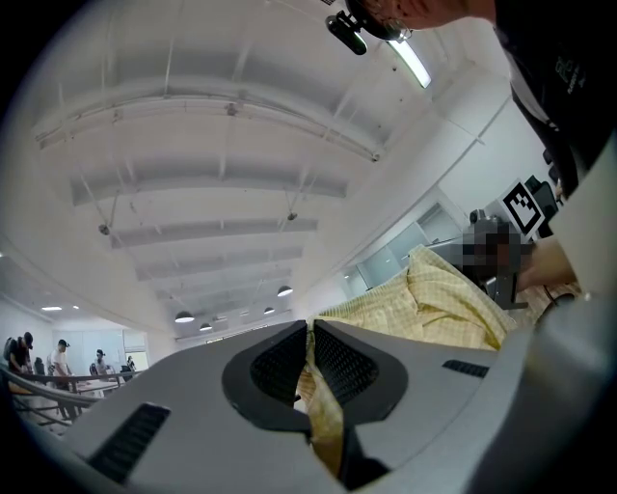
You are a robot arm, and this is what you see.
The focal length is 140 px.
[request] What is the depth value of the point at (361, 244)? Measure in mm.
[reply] about 3702 millimeters
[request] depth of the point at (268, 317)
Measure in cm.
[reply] about 732.4 centimeters
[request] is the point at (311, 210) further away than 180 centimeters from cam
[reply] yep
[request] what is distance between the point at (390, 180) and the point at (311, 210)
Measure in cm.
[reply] about 218.7 centimeters
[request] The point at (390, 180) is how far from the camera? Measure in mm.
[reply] about 2768 millimeters
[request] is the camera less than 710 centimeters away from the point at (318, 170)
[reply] yep
